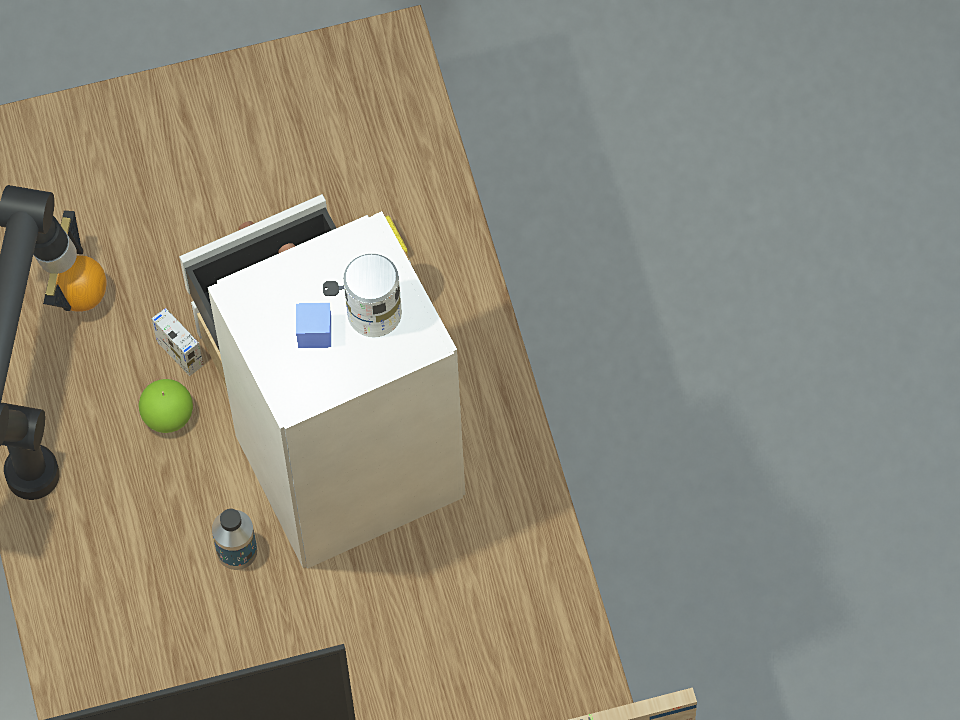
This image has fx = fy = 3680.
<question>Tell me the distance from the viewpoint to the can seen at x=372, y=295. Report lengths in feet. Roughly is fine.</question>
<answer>16 feet</answer>
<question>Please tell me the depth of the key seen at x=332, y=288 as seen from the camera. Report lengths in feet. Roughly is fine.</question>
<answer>16 feet</answer>
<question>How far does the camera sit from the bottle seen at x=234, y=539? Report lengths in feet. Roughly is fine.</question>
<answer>17 feet</answer>
